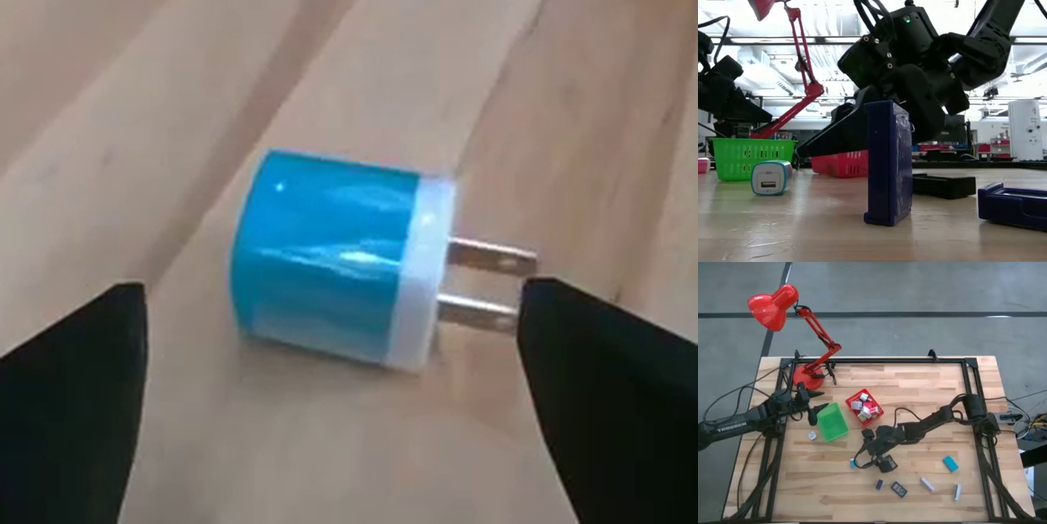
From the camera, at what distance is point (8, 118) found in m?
0.182

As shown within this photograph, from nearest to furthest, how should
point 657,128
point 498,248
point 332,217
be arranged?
point 332,217, point 498,248, point 657,128

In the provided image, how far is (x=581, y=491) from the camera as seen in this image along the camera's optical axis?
9.6 cm

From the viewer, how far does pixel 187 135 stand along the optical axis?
0.181 meters

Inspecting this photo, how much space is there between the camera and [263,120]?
0.185m

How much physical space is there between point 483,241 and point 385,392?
41mm

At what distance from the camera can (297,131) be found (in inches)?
7.25

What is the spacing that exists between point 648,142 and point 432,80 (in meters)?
0.052

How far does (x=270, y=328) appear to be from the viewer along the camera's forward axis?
141mm

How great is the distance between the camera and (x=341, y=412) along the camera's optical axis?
143 mm

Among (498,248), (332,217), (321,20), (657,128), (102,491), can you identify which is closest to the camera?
(102,491)

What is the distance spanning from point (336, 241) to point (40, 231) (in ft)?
0.233

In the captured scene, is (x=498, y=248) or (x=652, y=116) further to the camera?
(x=652, y=116)

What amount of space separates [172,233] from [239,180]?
0.020 meters

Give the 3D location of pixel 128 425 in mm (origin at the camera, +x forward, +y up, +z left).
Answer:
(95, -19, 26)

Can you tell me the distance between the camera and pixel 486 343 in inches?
6.01

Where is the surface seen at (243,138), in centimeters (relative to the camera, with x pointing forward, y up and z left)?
(18.2, 2.9, 2.4)

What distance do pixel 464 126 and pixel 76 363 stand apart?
12.8cm

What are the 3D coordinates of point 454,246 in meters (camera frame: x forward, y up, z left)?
(0.166, 0.004, -0.021)

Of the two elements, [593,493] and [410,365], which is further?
[410,365]

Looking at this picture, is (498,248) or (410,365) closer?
(410,365)

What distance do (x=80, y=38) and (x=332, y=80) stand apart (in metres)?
0.068

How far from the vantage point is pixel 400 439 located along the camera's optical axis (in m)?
0.140
